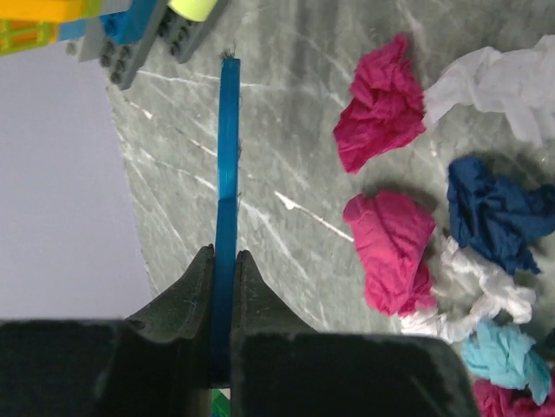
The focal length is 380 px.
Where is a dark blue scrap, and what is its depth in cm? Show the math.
Pixel: (505, 216)
Opposite edges: (448, 199), (546, 235)
Span in the image = √((546 - 448)² + (235 - 199)²) = 104 px
Real span ≈ 4.6 cm
Distance from the camera = focal length · real span / span in the image = 380 · 4.6 / 104 = 16.8 cm
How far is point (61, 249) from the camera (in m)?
0.530
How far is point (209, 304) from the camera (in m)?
0.090
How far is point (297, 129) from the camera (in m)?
0.255
